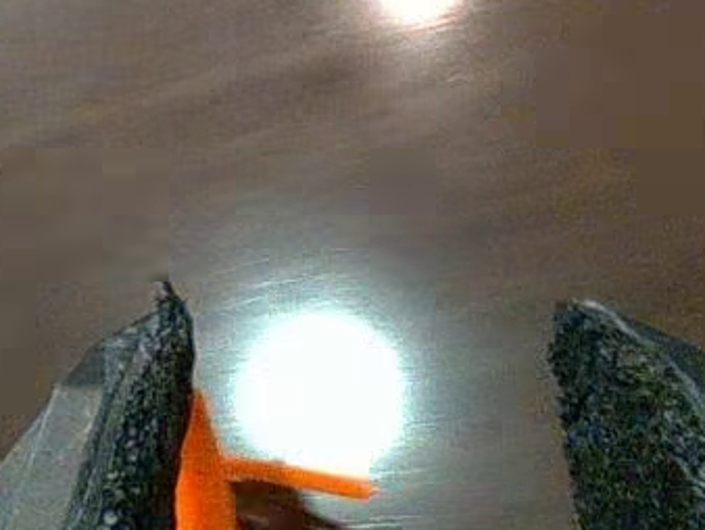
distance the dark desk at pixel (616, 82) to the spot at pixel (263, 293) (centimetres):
8
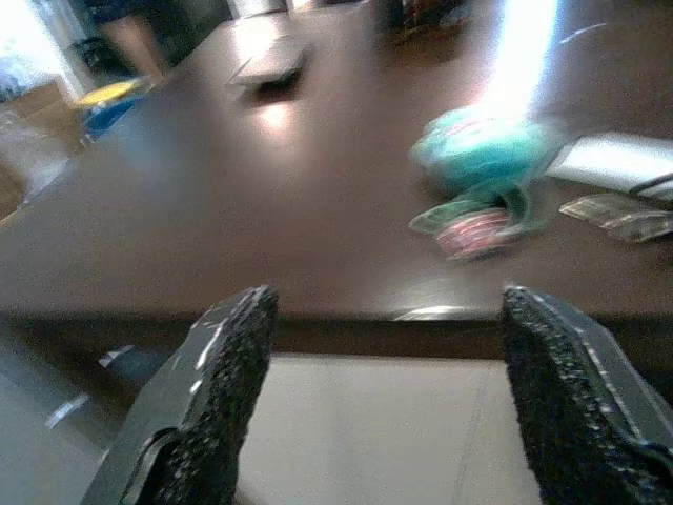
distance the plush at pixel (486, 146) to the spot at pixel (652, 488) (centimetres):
27
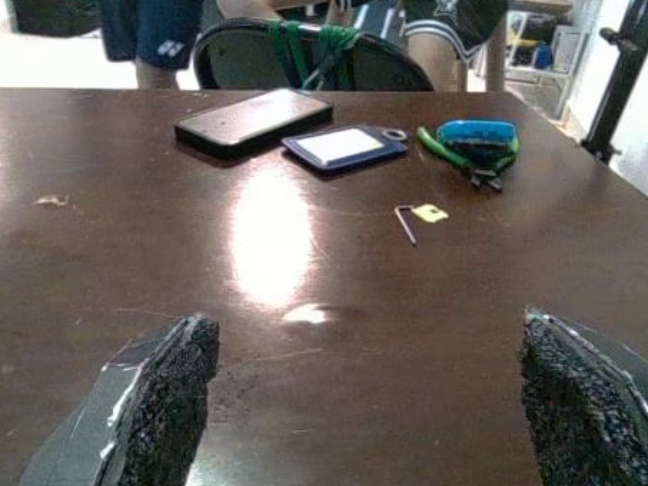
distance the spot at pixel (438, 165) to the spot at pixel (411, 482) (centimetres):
36
